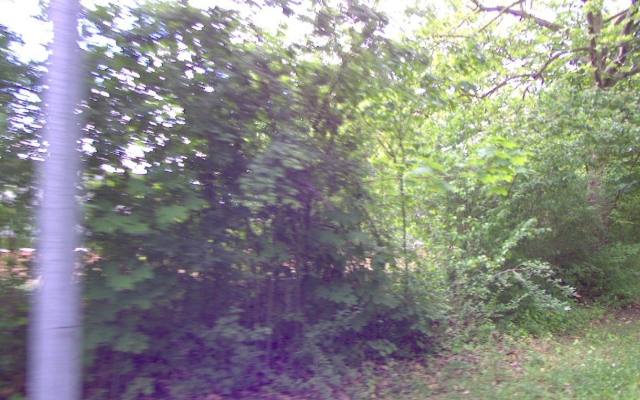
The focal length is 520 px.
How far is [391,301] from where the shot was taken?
19.0 ft

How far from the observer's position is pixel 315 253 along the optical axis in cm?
445

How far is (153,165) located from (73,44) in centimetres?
185

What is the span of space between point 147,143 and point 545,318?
6.86m

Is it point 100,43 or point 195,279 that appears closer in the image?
point 100,43

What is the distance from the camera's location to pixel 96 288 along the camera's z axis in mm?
3183

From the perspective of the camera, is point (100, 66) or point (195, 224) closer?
point (100, 66)

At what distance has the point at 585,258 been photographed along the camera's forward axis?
1139cm

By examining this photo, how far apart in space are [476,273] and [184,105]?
551cm

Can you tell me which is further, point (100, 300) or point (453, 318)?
point (453, 318)

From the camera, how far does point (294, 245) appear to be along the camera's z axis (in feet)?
15.0

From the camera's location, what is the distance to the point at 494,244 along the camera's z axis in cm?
767

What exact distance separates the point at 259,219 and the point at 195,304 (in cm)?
97

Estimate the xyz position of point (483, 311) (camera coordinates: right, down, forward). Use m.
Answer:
(2.13, 1.42, 7.12)

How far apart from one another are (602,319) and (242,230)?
23.8 ft

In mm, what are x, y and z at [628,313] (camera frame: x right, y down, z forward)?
(5550, 2005, 10147)

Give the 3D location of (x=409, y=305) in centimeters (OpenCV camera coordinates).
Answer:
(97, 112, 583)

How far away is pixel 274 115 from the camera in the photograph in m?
4.05

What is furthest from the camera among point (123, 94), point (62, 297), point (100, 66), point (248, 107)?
point (248, 107)

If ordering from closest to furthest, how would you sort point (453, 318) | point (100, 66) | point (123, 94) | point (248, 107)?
point (100, 66) → point (123, 94) → point (248, 107) → point (453, 318)

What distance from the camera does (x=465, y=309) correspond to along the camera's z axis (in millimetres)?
6808

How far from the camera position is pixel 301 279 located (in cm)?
441

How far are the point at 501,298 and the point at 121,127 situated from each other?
19.0 feet
